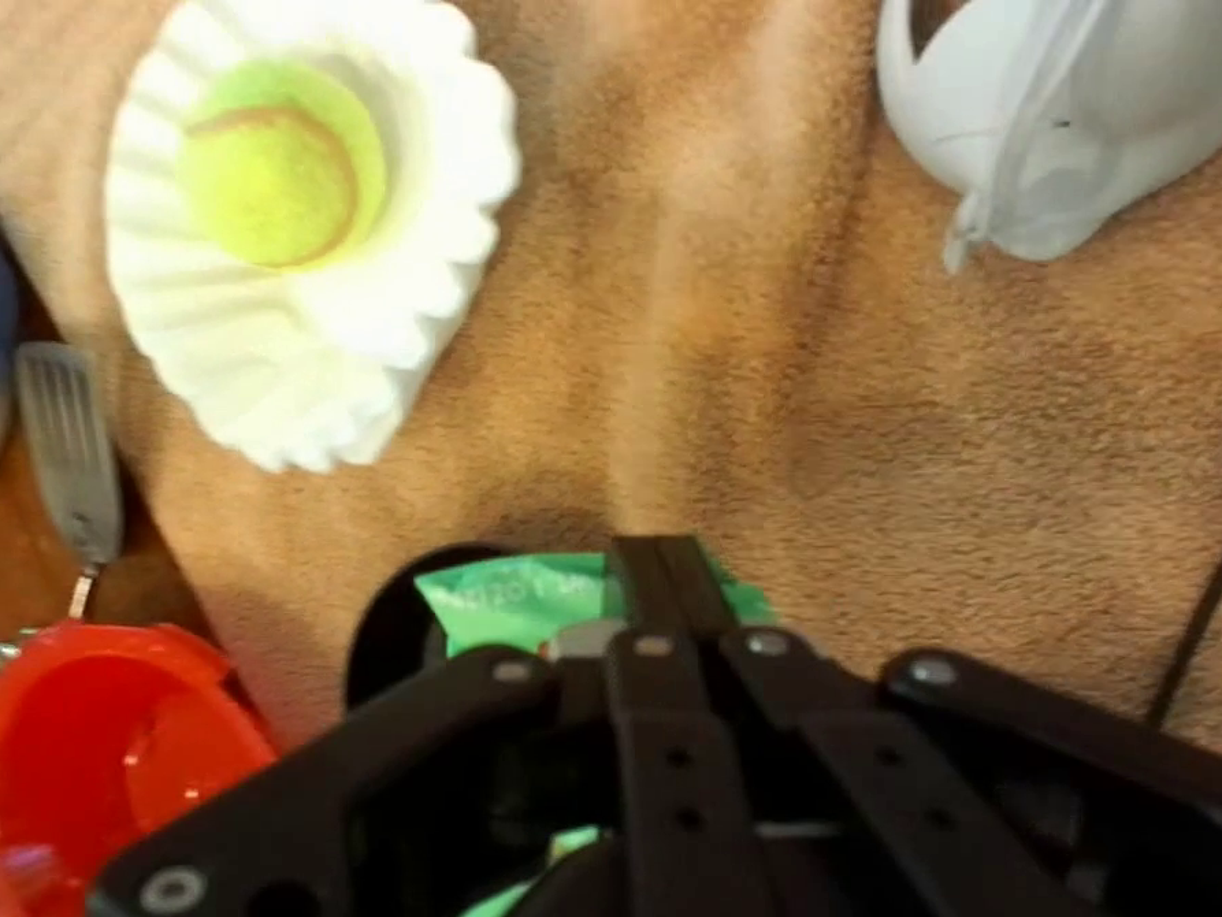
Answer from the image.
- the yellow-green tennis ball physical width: 2.5 inches
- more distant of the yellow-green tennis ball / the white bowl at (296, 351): the white bowl
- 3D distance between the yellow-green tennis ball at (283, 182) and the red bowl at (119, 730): 9.0 inches
